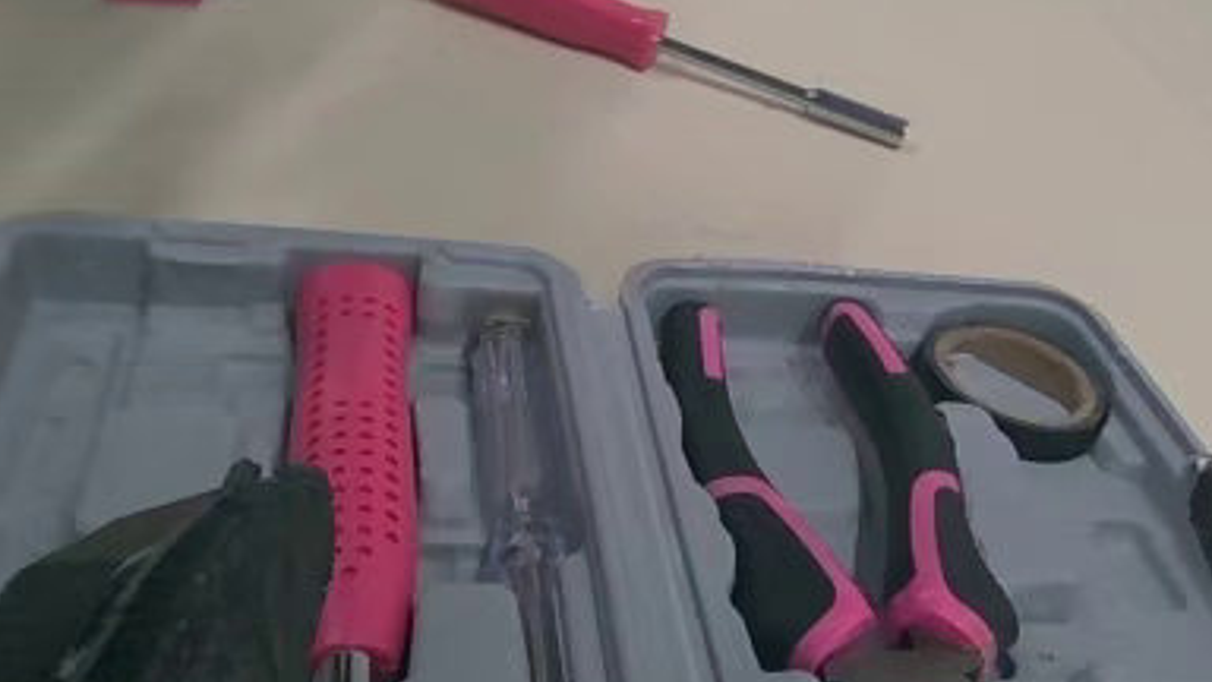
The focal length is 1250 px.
From the camera's viewpoint, the closer of the black tape roll and the pink dotted driver handle near x=355, y=304 is the pink dotted driver handle.
The longest measurement of the black tape roll is around 4.5 cm.
